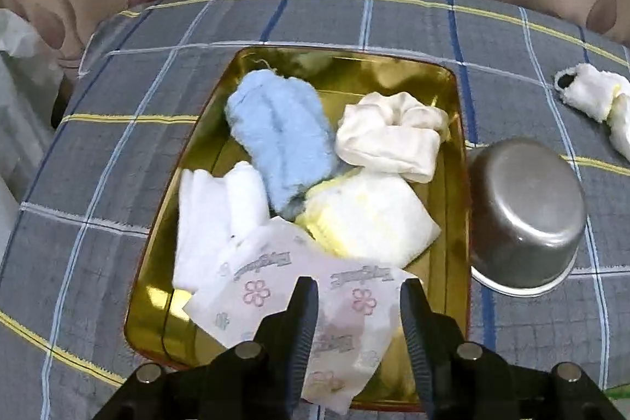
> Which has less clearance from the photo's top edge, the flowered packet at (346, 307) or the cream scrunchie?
the cream scrunchie
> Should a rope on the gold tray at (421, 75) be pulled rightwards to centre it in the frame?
no
